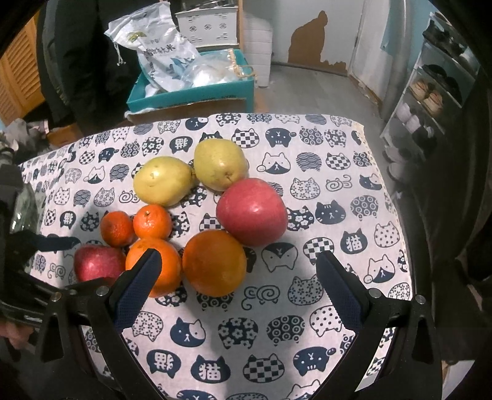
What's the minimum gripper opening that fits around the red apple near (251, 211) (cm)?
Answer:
7.0
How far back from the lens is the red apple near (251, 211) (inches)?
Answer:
6.7
